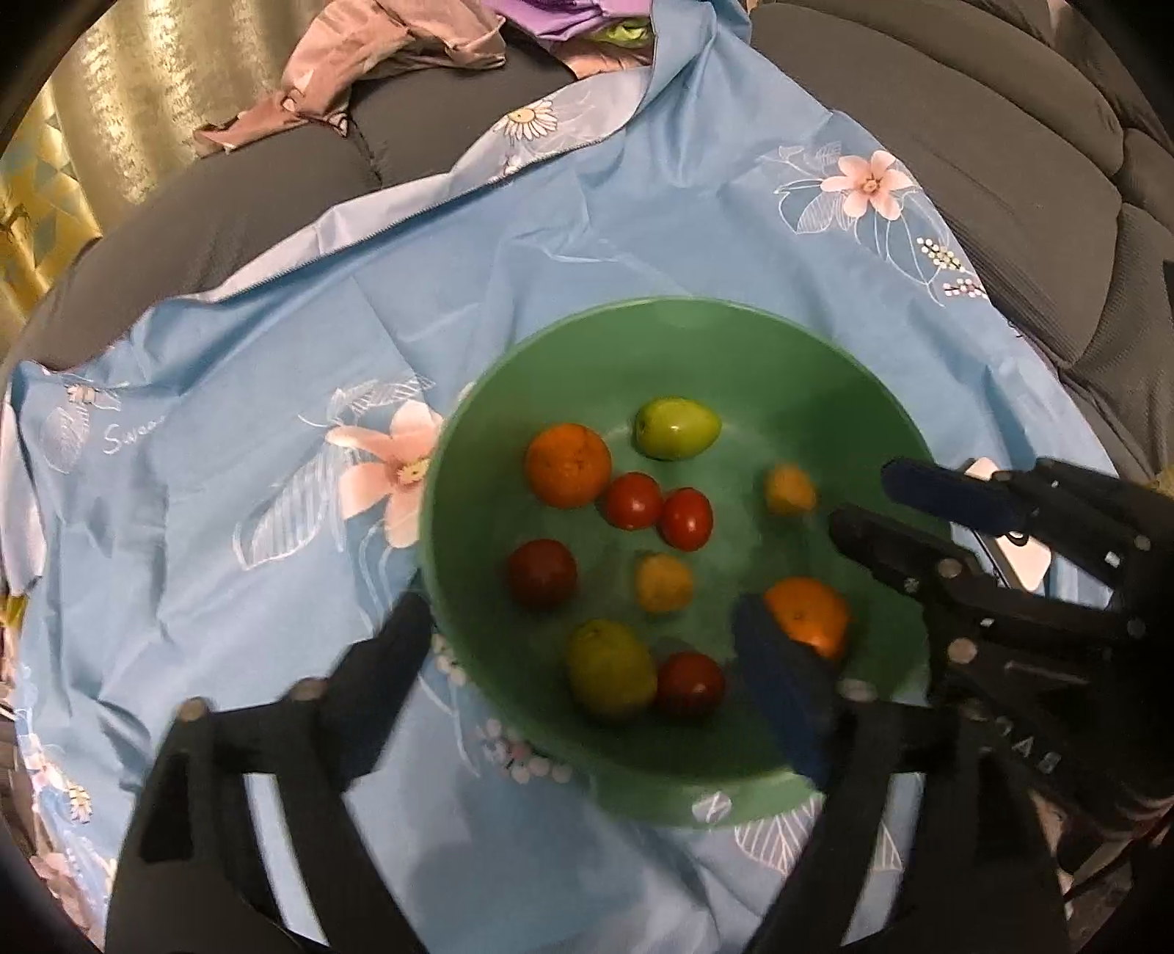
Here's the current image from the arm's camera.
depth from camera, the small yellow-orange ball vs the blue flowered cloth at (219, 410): closer
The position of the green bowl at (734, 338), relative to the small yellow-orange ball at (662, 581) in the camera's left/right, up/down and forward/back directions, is 1.6 inches to the right, 4.5 inches up and 0.6 inches forward.
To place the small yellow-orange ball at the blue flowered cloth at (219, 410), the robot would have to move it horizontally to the left in the image.
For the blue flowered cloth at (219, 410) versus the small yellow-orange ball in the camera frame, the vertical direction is up.
